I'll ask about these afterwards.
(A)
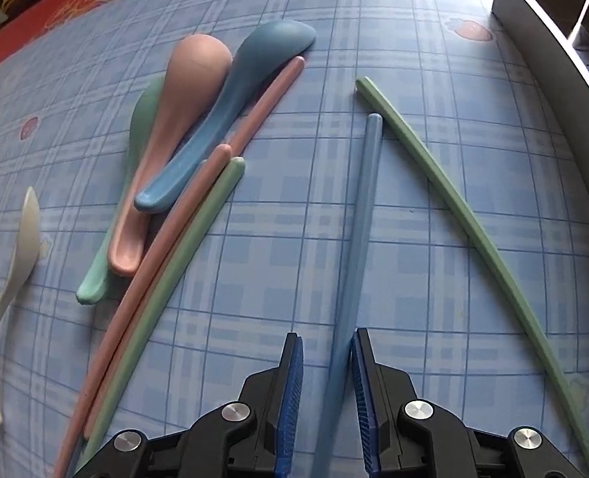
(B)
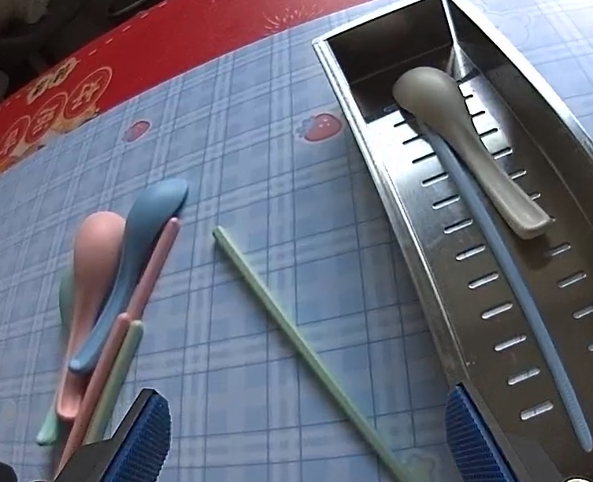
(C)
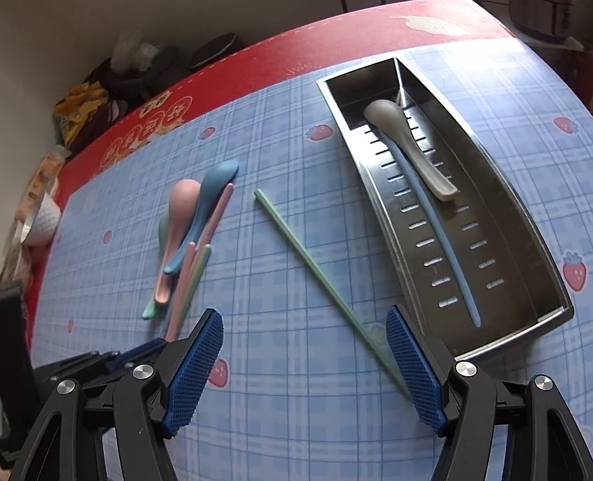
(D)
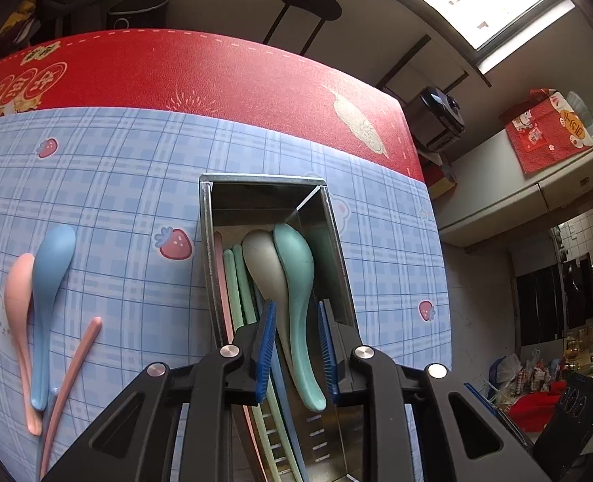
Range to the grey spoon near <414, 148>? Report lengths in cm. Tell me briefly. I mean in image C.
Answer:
Estimated at 22.2 centimetres.
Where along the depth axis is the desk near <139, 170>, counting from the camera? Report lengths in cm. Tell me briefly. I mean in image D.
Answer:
Maybe 16.5 centimetres.
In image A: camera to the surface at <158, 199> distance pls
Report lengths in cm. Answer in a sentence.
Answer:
It's about 14.8 centimetres away.
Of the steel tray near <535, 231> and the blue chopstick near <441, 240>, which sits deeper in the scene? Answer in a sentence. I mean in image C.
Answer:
The farther one is the blue chopstick.
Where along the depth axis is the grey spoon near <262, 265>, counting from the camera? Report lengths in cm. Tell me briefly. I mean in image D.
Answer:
Around 16.7 centimetres.
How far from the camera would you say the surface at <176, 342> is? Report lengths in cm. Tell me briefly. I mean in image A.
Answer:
13.8 centimetres, roughly.
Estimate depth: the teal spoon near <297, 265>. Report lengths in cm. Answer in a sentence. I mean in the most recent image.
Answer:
It's about 16.9 centimetres away.
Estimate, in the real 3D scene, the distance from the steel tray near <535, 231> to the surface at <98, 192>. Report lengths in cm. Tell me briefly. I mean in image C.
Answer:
About 64.2 centimetres.
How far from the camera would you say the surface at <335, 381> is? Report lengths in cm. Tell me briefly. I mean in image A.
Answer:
Estimated at 12.0 centimetres.
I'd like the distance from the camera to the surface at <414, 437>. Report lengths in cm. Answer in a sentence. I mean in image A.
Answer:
Its depth is about 6.6 centimetres.
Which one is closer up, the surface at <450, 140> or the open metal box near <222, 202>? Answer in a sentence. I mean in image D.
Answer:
The open metal box near <222, 202> is closer.
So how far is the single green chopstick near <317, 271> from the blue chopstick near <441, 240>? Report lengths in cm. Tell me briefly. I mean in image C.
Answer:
About 9.5 centimetres.
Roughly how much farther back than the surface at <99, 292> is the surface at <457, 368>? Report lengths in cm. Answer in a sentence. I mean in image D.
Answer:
It's 112.1 centimetres farther away.
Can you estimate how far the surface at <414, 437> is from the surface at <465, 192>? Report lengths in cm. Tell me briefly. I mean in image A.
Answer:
10.4 centimetres or so.
